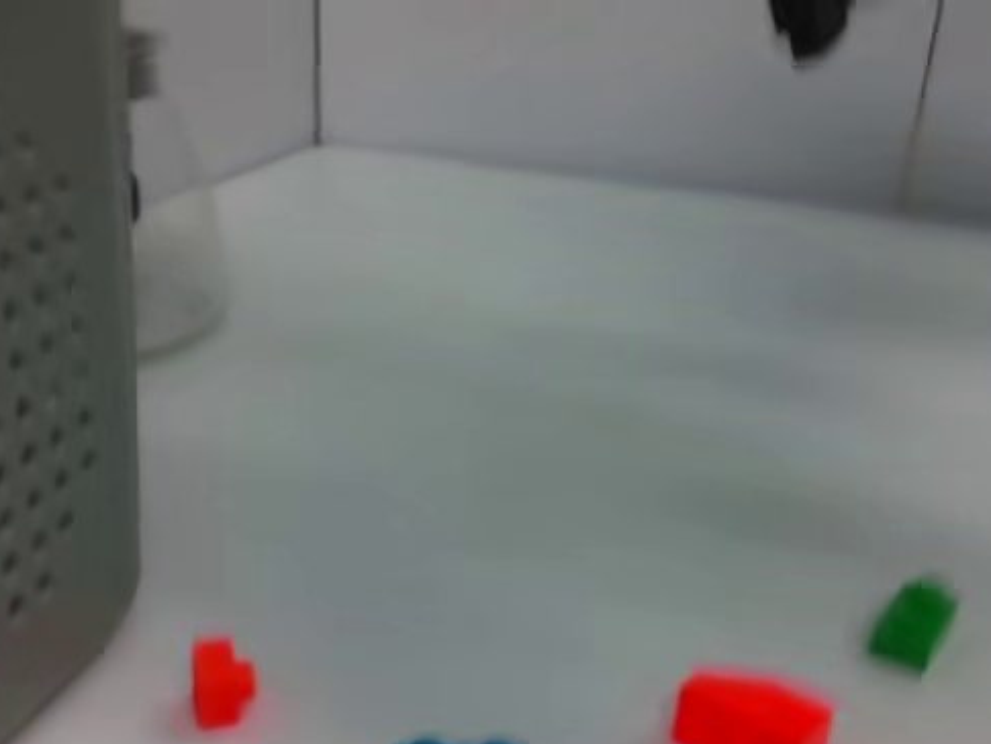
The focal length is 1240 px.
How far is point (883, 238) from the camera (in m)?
0.738
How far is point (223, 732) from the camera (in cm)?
29.7
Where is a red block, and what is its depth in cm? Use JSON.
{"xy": [752, 724], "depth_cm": 28.9}
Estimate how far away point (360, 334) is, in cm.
54.8
